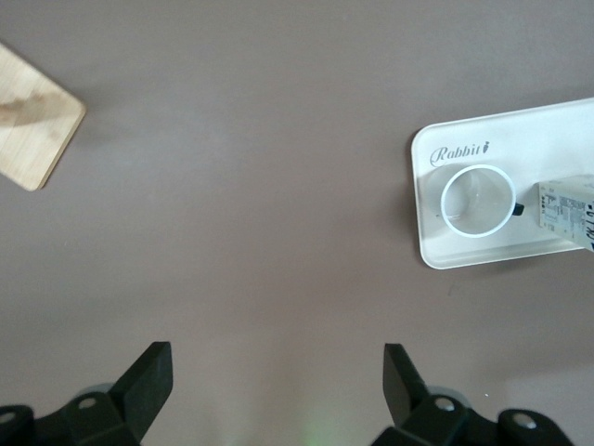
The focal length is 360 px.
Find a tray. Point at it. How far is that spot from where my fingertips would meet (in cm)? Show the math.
Where the fingertips would meet: at (277, 363), depth ≈ 16.4 cm
Tray: at (543, 143), depth ≈ 52.3 cm
Forward = object depth − fingertip depth = 52.3 − 16.4 = 35.9 cm
Right of the fingertips ≈ 36.8 cm
Down from the fingertips ≈ -18.5 cm
Straight-line distance = √(forward² + right² + down²) = √(35.9² + 36.8² + (-18.5)²) = 54.6 cm
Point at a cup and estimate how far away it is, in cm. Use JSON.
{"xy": [477, 194], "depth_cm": 54.2}
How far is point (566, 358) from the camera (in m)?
0.60
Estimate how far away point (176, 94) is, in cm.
51.9
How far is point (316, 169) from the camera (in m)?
0.54
